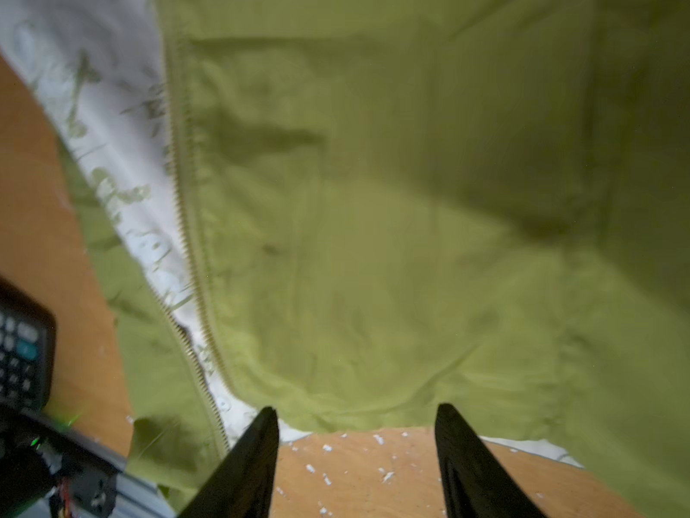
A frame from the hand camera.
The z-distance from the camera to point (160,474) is 26.0 cm.
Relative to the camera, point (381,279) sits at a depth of 17.7 cm.
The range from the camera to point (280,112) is 16.7 cm.
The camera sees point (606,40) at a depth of 13.3 cm.
